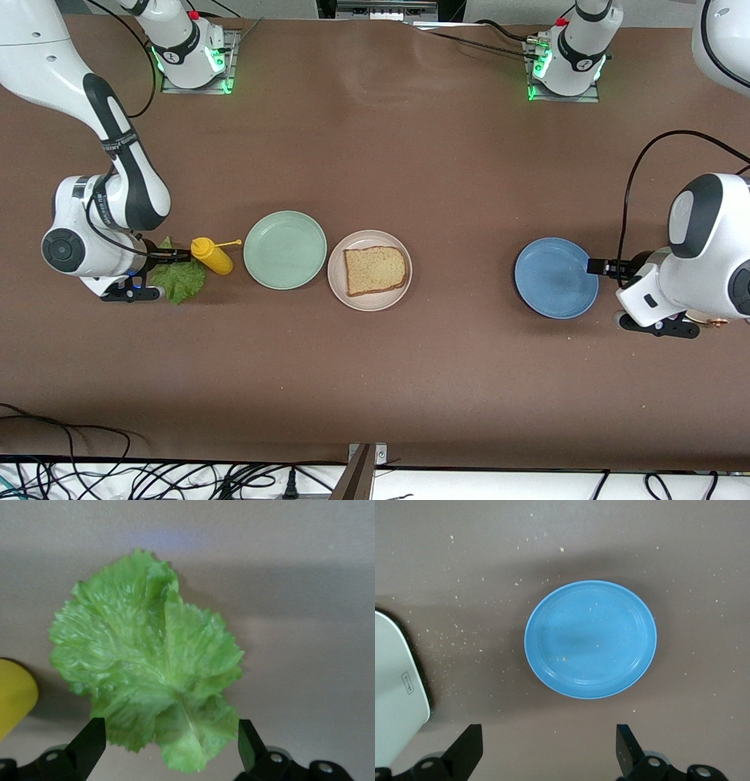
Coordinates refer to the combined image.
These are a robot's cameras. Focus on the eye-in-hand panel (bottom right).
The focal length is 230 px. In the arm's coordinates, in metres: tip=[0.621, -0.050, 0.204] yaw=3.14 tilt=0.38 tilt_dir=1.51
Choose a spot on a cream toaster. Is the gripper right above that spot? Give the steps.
Cream toaster: at (395, 693)
Where the gripper would land: (560, 623)
Error right in the image: about -0.241 m
Error up in the image: about -0.079 m
Image right, in the arm's axes = (cos(yaw), sin(yaw)) = (cos(3.14), sin(3.14)) = (-1.000, 0.002)
Image up, in the arm's axes = (-sin(yaw), cos(yaw)) = (-0.002, -1.000)
Move = error right * image right + error up * image up = -0.241 * (-1.000, 0.002) + (-0.079) * (-0.002, -1.000) = (0.241, 0.079) m
Goal = tip + move = (0.621, -0.050) + (0.241, 0.079) = (0.862, 0.029) m
Distance to move = sqrt(0.241^2 + 0.079^2) = 0.254 m
Lined up (within 0.02 m)? 0.254 >= 0.02, so no
